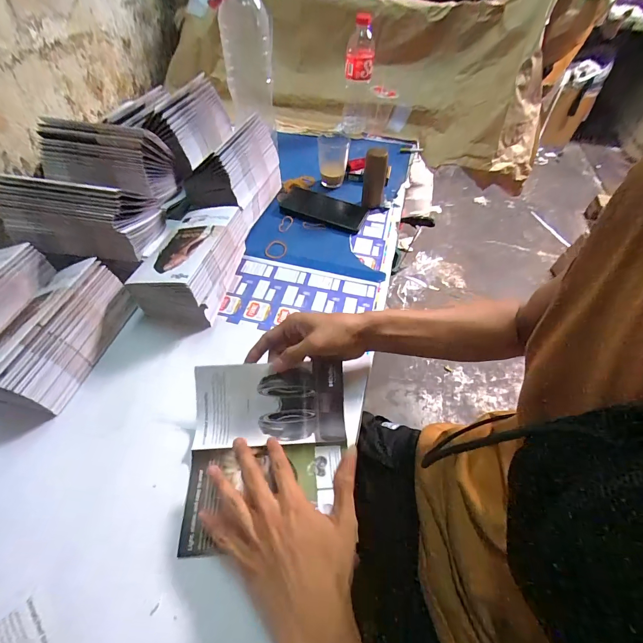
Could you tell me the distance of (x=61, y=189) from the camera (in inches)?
16.98

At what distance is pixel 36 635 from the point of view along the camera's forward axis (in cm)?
25.3

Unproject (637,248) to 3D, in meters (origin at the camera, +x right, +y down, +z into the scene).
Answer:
(0.209, -0.048, 0.218)

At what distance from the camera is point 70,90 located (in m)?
0.64

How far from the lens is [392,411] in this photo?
124.9 cm

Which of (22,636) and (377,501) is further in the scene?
(377,501)

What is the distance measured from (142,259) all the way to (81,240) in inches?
3.17

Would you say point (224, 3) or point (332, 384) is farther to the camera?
point (224, 3)

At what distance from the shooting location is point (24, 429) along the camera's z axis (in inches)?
15.53

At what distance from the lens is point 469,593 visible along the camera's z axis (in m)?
0.37

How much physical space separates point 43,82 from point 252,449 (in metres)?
0.75

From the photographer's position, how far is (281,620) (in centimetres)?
23.9

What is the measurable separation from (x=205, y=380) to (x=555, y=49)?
1.01m

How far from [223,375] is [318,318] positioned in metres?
0.13

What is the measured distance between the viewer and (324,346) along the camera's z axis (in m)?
0.38

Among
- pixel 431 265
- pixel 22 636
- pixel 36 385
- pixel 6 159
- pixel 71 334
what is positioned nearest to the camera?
pixel 22 636

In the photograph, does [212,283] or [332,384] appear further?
[212,283]

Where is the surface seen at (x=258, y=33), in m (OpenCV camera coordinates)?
(-0.105, -0.480, 0.548)

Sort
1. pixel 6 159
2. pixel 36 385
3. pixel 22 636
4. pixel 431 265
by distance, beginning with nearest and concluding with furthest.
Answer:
1. pixel 22 636
2. pixel 36 385
3. pixel 6 159
4. pixel 431 265

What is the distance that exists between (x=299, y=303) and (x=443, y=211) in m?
1.79

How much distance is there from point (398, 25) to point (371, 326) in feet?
2.63

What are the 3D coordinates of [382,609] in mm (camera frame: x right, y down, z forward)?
(79, 377, 431)

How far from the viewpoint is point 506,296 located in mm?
1613
